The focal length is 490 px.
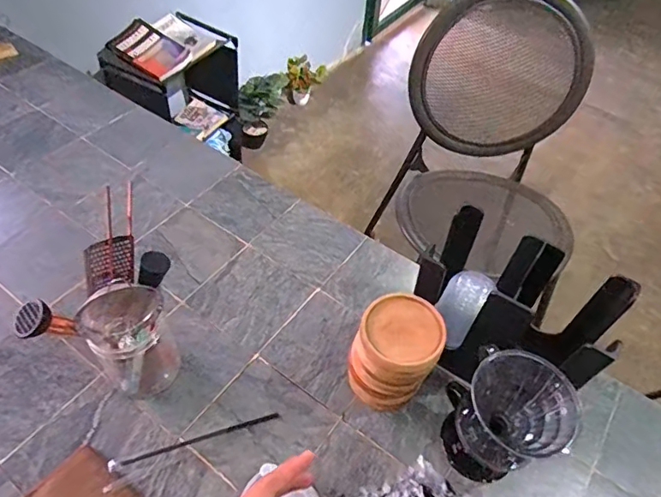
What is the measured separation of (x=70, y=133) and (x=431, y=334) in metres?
0.856

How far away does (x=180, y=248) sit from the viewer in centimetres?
83.1

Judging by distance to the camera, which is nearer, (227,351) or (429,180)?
(227,351)

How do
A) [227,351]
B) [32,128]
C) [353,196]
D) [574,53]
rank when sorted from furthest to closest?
[353,196], [574,53], [32,128], [227,351]

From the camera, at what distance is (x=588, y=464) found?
640 millimetres

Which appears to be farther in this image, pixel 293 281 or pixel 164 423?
pixel 293 281

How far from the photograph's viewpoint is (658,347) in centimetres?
206.0

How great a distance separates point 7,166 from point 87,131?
0.540 ft

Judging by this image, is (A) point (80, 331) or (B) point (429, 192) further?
(B) point (429, 192)

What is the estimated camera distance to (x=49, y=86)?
1.113 meters

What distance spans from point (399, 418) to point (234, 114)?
5.744 ft

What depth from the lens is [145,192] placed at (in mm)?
909

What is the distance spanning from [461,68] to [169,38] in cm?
118.2

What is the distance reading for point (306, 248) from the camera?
847 millimetres

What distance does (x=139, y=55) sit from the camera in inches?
69.24

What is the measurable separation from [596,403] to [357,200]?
1.846 m

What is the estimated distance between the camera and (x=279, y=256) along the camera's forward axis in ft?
2.741

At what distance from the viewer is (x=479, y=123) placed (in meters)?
1.267

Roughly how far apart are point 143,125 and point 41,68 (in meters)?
0.332

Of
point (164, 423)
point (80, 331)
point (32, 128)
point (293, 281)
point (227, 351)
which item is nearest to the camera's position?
point (80, 331)

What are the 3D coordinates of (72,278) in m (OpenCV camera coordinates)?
(-0.440, 0.050, 0.832)

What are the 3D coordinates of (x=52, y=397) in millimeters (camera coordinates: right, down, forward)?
(-372, 199, 654)

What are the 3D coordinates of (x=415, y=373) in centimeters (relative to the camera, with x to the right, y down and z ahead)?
(9.8, 14.4, 56.3)
